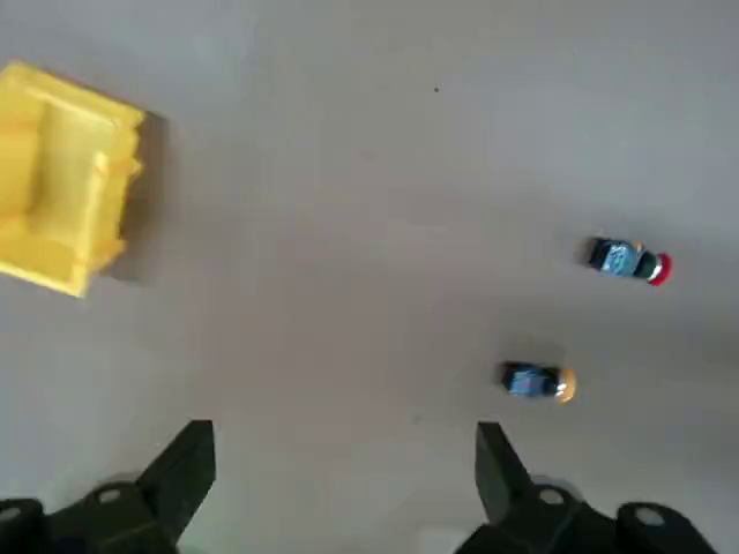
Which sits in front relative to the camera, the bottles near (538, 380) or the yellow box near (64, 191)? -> The closer one is the yellow box.
